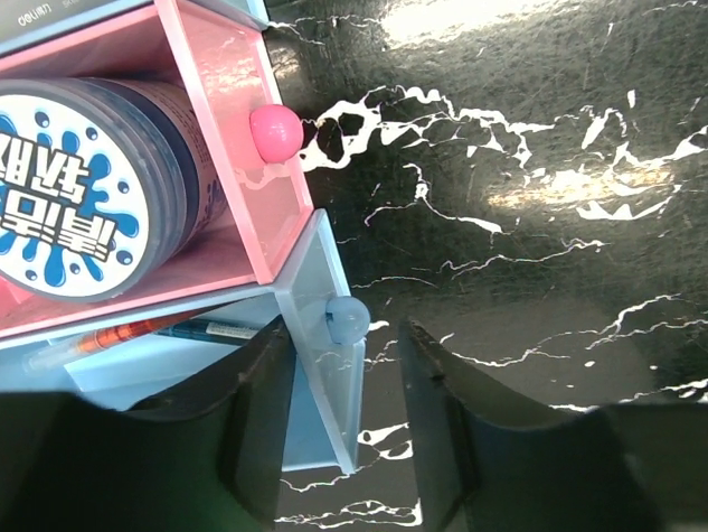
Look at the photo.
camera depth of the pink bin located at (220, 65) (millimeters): 120
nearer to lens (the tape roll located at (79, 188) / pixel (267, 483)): pixel (267, 483)
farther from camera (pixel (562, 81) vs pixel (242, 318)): pixel (242, 318)
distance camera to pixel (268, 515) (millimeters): 97
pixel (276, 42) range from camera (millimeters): 169
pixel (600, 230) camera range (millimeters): 186
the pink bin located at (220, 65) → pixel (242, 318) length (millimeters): 124
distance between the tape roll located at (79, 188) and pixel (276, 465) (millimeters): 91
